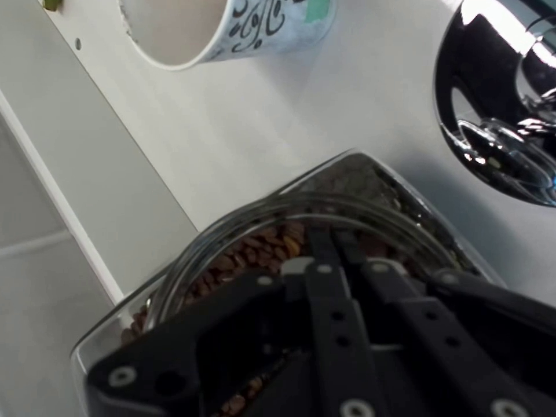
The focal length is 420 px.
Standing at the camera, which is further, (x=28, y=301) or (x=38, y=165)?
(x=38, y=165)

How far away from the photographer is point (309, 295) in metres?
0.11

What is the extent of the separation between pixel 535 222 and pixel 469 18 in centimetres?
11.5

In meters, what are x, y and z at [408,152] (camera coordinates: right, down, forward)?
(0.082, -0.035, 0.276)

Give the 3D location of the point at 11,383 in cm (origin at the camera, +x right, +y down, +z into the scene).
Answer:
(-17.4, 11.5, 26.7)

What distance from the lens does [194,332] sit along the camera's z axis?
96 mm

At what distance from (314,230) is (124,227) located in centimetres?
26.5

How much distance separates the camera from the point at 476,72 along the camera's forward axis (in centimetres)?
22.9

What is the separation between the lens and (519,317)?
107 mm

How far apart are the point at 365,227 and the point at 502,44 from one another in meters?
0.12

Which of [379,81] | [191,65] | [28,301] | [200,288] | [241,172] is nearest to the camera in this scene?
[200,288]

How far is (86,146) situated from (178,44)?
0.731ft

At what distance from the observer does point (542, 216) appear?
9.47 inches

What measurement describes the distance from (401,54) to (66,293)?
0.963 feet

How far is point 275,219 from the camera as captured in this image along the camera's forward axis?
6.97 inches

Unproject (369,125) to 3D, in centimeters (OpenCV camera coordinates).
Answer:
(6.0, -5.5, 28.7)

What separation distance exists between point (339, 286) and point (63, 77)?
44.8cm

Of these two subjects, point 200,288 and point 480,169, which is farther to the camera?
point 480,169

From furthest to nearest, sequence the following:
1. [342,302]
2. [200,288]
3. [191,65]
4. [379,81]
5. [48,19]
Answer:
[48,19] → [379,81] → [191,65] → [200,288] → [342,302]

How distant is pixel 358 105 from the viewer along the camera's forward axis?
28.8 centimetres

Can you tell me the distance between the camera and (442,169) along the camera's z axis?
26.6 centimetres

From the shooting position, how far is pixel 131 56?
16.54 inches
